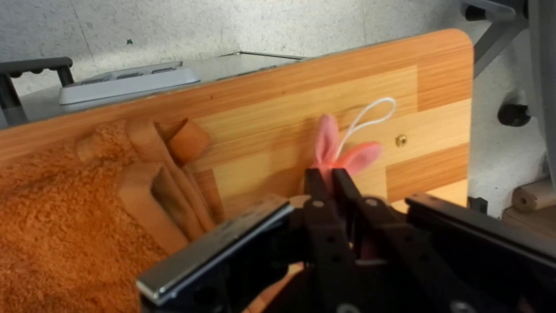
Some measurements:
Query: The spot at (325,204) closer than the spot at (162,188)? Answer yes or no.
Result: Yes.
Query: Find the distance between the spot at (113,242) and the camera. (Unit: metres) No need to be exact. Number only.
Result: 0.15
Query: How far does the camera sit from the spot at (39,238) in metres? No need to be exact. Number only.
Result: 0.15
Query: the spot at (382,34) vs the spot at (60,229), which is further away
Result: spot at (382,34)
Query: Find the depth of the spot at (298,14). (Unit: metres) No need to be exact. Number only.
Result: 0.72
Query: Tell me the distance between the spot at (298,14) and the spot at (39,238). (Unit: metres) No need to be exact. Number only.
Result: 0.69
